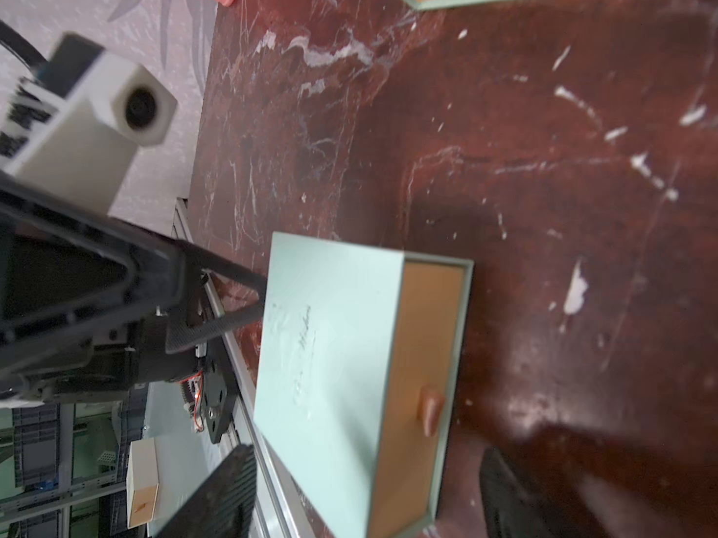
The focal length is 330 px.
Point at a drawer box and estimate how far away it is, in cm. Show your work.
Position in the image: (363, 310)
Edges: (332, 531), (373, 247)
Span in the image = √((373 − 332)² + (531 − 247)²) = 287 px
Physical span ≈ 9.0 cm
Distance from the camera = focal length × physical span ÷ span in the image = 330 × 9.0 ÷ 287 = 10.3 cm
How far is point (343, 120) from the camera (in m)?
0.18
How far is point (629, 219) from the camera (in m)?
0.08
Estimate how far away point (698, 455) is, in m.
0.07
